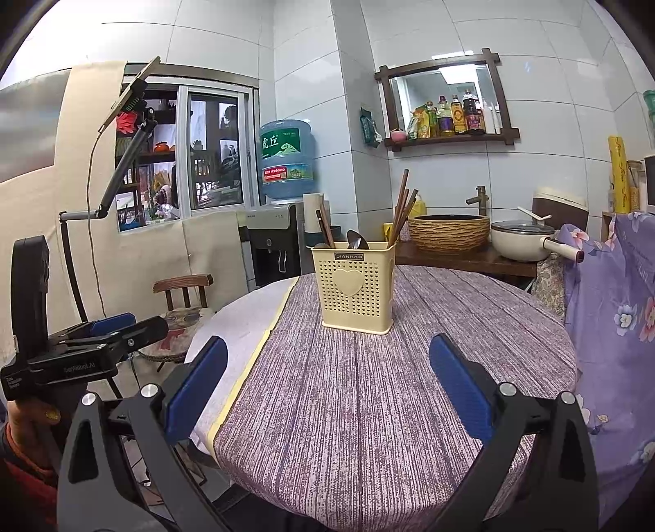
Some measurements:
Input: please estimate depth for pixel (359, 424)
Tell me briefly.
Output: In this image, the depth of pixel (359, 424) is roughly 9.4 in.
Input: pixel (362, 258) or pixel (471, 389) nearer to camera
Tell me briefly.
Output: Of pixel (362, 258) and pixel (471, 389), the shallower in depth is pixel (471, 389).
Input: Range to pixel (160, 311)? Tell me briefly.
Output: From the lens, pixel (160, 311) is about 35.3 in away.
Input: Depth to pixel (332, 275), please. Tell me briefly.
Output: Measured from the camera, pixel (332, 275) is 17.4 in away.
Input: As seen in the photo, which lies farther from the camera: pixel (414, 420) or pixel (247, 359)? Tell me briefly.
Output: For pixel (414, 420) versus pixel (247, 359), the deeper object is pixel (247, 359).
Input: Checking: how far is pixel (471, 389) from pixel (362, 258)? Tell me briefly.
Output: Measured point to point, pixel (471, 389) and pixel (362, 258) are 13.4 in apart.
